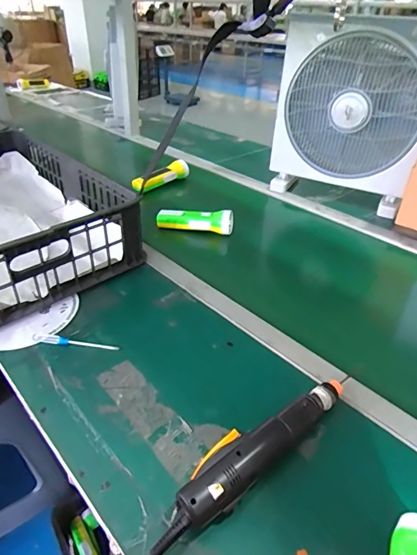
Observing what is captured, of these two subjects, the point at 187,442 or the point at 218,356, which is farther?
the point at 218,356

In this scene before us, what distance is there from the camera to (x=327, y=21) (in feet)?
2.788

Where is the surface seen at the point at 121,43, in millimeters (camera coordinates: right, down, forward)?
(-298, -807, 1302)

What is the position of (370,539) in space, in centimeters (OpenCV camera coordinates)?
(15.9, 25.5, 39.9)

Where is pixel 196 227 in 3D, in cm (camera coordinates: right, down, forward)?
(-2.7, -11.4, 88.5)

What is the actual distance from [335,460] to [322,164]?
76.4cm

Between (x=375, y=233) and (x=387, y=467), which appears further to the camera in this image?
(x=375, y=233)

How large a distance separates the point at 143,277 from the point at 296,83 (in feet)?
2.046

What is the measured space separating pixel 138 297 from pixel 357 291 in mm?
659

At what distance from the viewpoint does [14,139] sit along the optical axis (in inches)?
39.66

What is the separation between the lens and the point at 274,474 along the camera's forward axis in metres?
0.449

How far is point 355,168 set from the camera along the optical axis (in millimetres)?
983

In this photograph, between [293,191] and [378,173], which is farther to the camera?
[293,191]

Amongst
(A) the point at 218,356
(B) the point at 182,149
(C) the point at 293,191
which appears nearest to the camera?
(A) the point at 218,356

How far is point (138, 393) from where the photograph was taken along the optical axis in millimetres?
532

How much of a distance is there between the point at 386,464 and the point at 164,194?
0.887 meters

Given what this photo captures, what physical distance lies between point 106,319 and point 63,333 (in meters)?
0.068

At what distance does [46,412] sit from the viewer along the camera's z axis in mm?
507

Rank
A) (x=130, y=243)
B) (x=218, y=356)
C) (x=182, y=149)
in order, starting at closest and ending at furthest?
(x=218, y=356) → (x=130, y=243) → (x=182, y=149)

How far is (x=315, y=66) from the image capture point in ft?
2.979

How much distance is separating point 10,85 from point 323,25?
1830 mm

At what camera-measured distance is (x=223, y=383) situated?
1.800 ft

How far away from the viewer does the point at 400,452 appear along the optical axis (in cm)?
47.0
